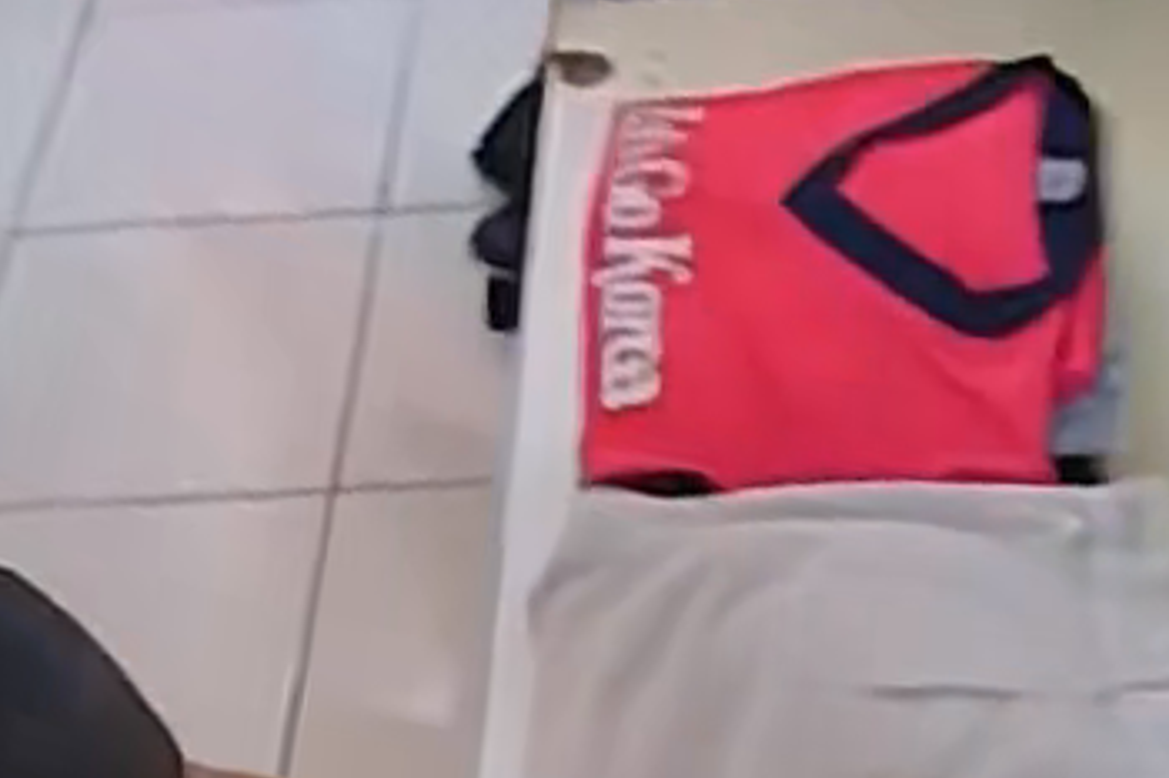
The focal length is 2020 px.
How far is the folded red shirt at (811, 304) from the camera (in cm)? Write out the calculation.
Edges: (580, 275), (1107, 275)
True size: about 25.1 cm
Apparent size = 1107 - 580 = 527 px
Depth = focal length * true size / apparent size = 2020 * 25.1 / 527 = 96.2 cm
